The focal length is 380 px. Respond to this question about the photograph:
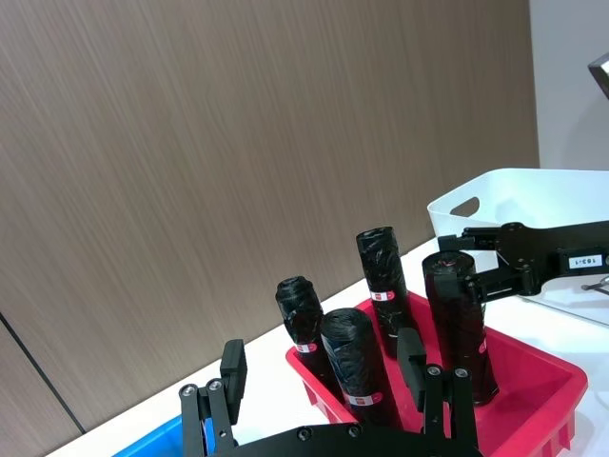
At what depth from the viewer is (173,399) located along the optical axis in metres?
0.537

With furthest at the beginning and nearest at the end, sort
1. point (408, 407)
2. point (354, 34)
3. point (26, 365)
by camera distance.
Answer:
point (354, 34)
point (26, 365)
point (408, 407)

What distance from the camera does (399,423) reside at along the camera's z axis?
340 mm

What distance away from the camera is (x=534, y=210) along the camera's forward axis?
639mm

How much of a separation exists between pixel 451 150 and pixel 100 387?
716 mm

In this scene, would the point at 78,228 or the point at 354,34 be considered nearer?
the point at 78,228

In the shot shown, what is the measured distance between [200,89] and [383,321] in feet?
1.269

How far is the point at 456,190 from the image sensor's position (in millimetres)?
628

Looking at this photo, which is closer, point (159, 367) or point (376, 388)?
point (376, 388)

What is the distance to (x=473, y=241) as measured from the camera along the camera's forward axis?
0.360m

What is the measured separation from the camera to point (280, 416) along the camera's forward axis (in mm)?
451

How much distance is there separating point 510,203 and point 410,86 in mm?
275

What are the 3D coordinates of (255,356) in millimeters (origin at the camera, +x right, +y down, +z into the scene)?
(-78, 204, 572)

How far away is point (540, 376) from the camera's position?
13.25 inches

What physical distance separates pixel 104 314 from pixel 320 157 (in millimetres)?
388

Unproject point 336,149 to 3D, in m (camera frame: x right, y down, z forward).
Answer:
(0.050, -0.120, 0.617)

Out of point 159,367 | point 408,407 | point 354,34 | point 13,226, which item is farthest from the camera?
point 354,34

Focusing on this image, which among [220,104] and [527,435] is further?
[220,104]

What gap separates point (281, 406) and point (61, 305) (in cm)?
31.0

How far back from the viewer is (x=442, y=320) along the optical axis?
34.8 centimetres

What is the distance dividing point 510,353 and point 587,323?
0.154m

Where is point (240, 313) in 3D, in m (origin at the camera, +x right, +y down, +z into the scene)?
(-0.104, 0.143, 0.594)

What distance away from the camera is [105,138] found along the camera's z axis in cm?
46.6
